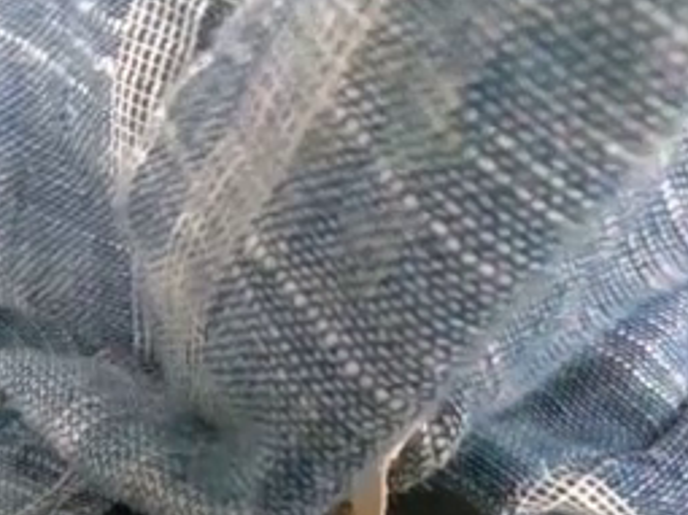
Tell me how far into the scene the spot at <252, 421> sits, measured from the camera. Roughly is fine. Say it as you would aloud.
Seven centimetres.
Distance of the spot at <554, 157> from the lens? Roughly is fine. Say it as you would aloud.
Six centimetres.
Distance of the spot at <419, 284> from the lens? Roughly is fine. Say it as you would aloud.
Seven centimetres.
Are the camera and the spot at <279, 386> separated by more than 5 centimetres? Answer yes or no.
Yes.
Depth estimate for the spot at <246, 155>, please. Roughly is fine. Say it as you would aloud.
Seven centimetres.
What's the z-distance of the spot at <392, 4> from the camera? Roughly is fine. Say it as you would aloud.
Six centimetres.
